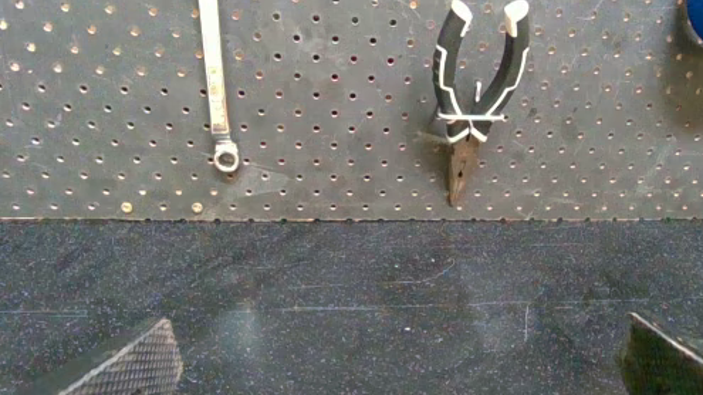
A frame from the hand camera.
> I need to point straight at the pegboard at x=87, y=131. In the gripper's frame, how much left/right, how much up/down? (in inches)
left 9.0; down 1.7
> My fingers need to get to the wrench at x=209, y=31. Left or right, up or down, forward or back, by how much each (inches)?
left 5.2; up 0.9; forward 9.2
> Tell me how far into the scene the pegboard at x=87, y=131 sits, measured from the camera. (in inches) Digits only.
12.8
